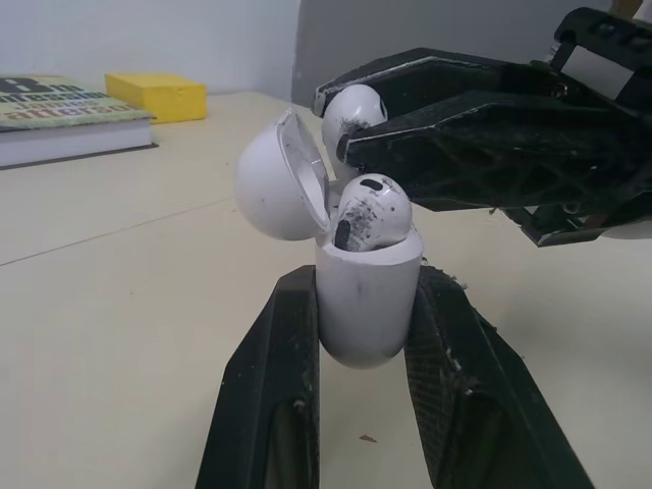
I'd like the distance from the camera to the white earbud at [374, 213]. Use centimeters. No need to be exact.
7 cm.
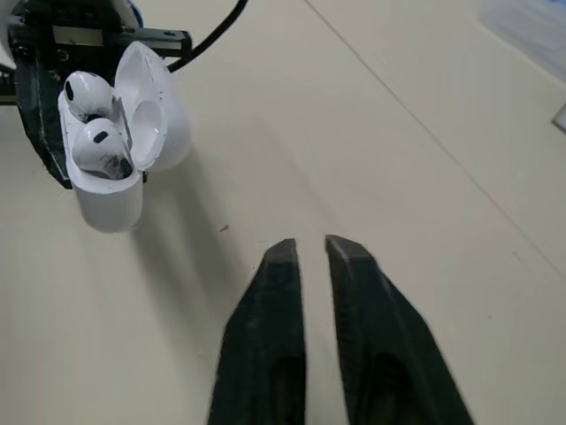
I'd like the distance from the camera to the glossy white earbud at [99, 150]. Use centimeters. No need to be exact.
10 cm.
